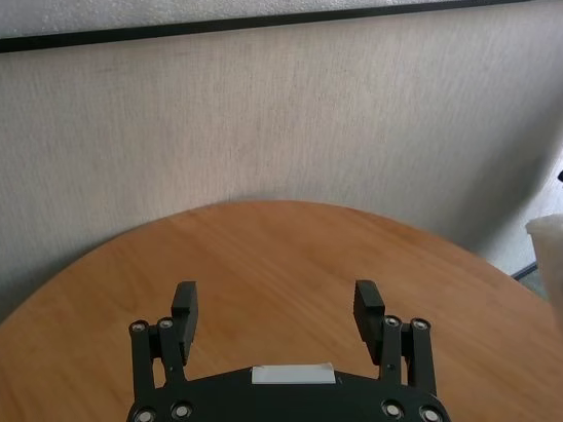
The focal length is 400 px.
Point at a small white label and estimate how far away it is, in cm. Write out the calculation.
Location: (315, 373)
Edges: (252, 373), (333, 373)
Span in the image = 333 - 252 = 81 px
Actual span: about 2.3 cm
Depth = focal length * actual span / span in the image = 400 * 2.3 / 81 = 11.4 cm
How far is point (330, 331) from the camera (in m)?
0.395
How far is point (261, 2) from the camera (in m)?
0.430
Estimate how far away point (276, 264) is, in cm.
46.9
